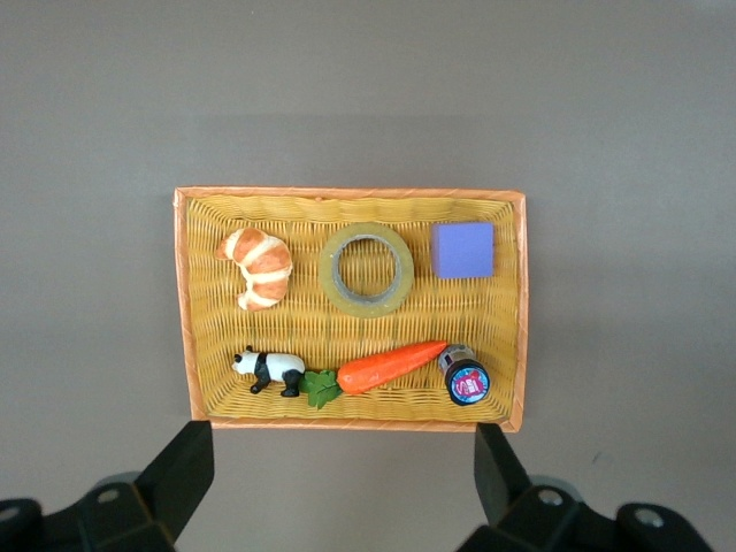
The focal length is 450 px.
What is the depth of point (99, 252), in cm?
56.7
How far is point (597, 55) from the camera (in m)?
0.539
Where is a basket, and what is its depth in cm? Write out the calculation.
Location: (478, 313)
Endpoints: (181, 307), (527, 310)
Span in the image = √((527 − 181)² + (310 − 307)²) = 346 px
Real span ≈ 39.7 cm
Depth = focal length × real span ÷ span in the image = 450 × 39.7 ÷ 346 = 51.6 cm
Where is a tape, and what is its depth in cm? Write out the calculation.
Location: (359, 305)
Endpoints: (366, 222), (366, 317)
Span in the image = 317 − 222 = 95 px
Real span ≈ 11.2 cm
Depth = focal length × real span ÷ span in the image = 450 × 11.2 ÷ 95 = 53.1 cm
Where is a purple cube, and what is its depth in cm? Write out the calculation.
Location: (461, 244)
Endpoints: (431, 250), (492, 250)
Span in the image = 492 − 431 = 61 px
Real span ≈ 6.8 cm
Depth = focal length × real span ÷ span in the image = 450 × 6.8 ÷ 61 = 50.2 cm
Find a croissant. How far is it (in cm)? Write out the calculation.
Location: (259, 253)
Endpoints: (240, 228), (275, 302)
Span in the image = √((275 − 240)² + (302 − 228)²) = 82 px
Real span ≈ 9.6 cm
Depth = focal length × real span ÷ span in the image = 450 × 9.6 ÷ 82 = 52.7 cm
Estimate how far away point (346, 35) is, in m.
0.536
